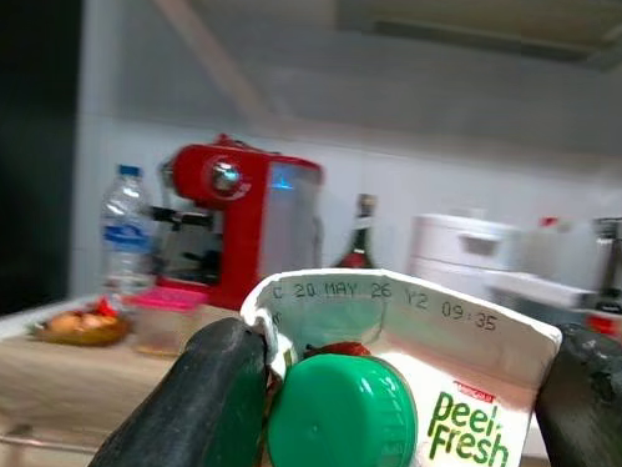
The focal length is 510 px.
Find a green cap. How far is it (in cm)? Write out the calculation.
Location: (343, 418)
Edges: (268, 430), (415, 430)
Apparent span = 415 − 268 = 147 px
Real span ≈ 2.6 cm
Depth = focal length × real span ÷ apparent span = 510 × 2.6 ÷ 147 = 9.0 cm
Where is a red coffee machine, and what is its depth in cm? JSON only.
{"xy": [246, 227], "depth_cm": 85.4}
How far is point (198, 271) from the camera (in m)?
0.966
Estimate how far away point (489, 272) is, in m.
0.822
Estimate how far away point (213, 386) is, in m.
0.069
